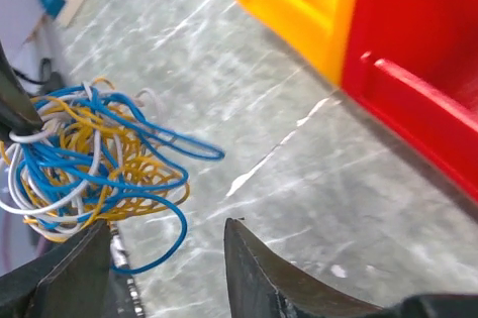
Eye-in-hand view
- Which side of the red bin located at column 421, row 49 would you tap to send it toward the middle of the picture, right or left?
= right
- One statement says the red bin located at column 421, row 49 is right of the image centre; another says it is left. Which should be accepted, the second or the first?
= the first
